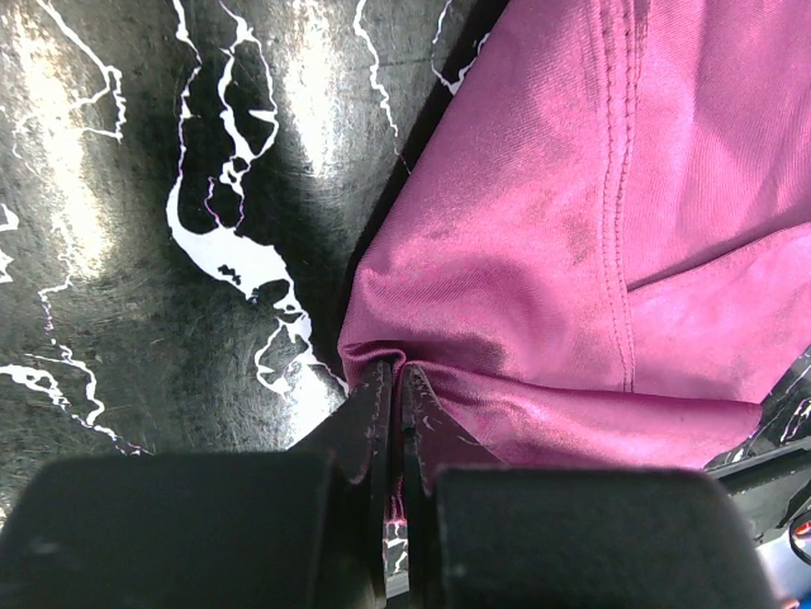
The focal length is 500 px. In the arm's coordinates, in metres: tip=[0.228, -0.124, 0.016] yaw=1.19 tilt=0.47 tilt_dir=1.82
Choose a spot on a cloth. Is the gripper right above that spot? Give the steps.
Cloth: at (587, 260)
Where the gripper would land: (391, 356)
Gap right in the picture ≈ 0.064 m
Gap up in the picture ≈ 0.027 m
Picture right, in the arm's axes = (cos(yaw), sin(yaw)) = (cos(1.19), sin(1.19)) = (0.372, 0.928)
Picture up, in the arm's axes = (-sin(yaw), cos(yaw)) = (-0.928, 0.372)
Move = gap right × picture right + gap up × picture up = 0.064 × (0.372, 0.928) + 0.027 × (-0.928, 0.372) = (-0.001, 0.069) m
Goal = tip + move = (0.228, -0.124) + (-0.001, 0.069) = (0.227, -0.055) m
Distance to move = √((-0.001)² + 0.069²) = 0.069 m
Lined up (within 0.02 m)? 0.069 ≥ 0.02, so no
